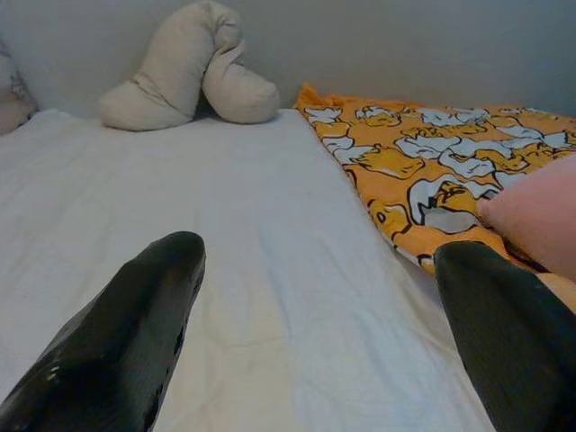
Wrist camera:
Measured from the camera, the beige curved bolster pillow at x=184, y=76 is 0.924 metres away.
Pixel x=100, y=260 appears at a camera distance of 0.435 metres.
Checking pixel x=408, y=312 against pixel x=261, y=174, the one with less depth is pixel x=408, y=312.
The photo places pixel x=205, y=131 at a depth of 0.904 metres.
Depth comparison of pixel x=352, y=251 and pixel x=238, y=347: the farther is pixel x=352, y=251.
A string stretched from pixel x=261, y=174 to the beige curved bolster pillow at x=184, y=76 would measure 0.427 metres.
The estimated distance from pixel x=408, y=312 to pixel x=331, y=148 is 0.496 metres.
